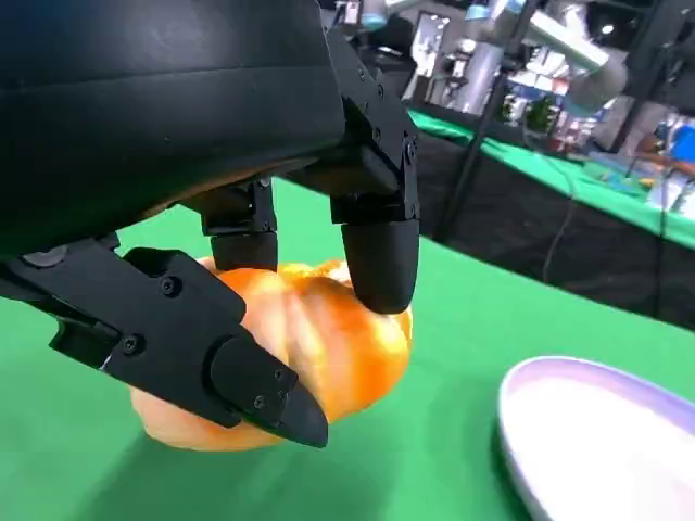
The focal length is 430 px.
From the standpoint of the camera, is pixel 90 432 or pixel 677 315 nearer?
pixel 90 432

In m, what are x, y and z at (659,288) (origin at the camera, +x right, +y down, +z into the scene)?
(0.650, 0.055, 0.898)

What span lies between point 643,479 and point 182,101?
0.305m

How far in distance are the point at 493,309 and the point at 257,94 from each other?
382mm

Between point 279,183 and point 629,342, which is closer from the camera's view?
point 629,342

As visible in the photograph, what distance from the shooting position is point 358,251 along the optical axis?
0.137m

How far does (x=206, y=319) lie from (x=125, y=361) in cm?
1.8

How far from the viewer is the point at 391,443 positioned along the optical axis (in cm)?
22.6

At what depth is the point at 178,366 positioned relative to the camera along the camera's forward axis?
0.279 ft

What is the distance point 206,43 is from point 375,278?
0.285 feet

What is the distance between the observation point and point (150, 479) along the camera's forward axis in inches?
6.87

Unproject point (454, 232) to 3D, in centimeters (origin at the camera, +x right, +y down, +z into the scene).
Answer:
(23.7, -6.9, 100.5)

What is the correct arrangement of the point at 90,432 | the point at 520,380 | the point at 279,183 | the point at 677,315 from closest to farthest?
1. the point at 90,432
2. the point at 520,380
3. the point at 279,183
4. the point at 677,315

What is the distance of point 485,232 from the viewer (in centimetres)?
97.5

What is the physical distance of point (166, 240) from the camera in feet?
1.231

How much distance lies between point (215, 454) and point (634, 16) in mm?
6203

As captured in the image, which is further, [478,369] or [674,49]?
[674,49]

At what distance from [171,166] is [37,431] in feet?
0.593

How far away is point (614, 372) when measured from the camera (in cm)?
30.6

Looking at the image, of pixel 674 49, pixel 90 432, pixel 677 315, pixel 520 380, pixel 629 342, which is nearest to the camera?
pixel 90 432

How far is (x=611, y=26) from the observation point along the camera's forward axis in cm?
478.8

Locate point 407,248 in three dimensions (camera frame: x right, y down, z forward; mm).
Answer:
(17, -5, 137)

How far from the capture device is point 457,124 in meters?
1.230
